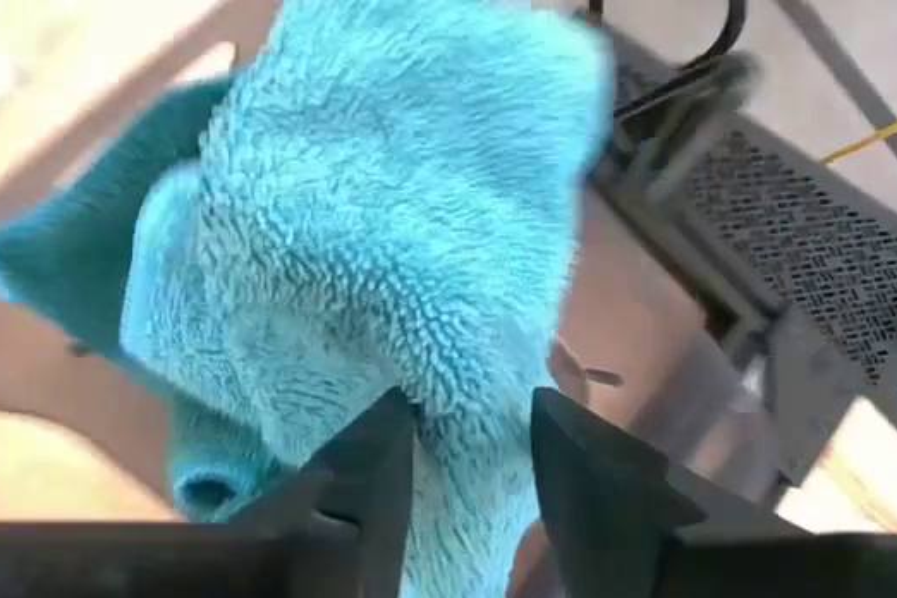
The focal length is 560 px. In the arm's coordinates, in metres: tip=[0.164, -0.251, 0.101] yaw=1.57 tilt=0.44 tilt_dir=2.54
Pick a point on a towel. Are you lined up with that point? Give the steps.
Towel: at (301, 251)
Spot straight below the gripper: (478, 407)
Error right in the picture: about -0.034 m
Error up in the picture: about 0.030 m
Picture right, in the arm's axes = (cos(yaw), sin(yaw)) = (cos(1.57), sin(1.57)) = (0.001, 1.000)
Picture up, in the arm's axes = (-sin(yaw), cos(yaw)) = (-1.000, 0.001)
Move = error right * picture right + error up * picture up = -0.034 * (0.001, 1.000) + 0.030 * (-1.000, 0.001) = (-0.030, -0.034) m
Target = tip + move = (0.164, -0.251) + (-0.030, -0.034) = (0.134, -0.285) m
Distance to move = sqrt((-0.030)^2 + (-0.034)^2) = 0.045 m
Lined up (within 0.02 m)? 0.045 >= 0.02, so no
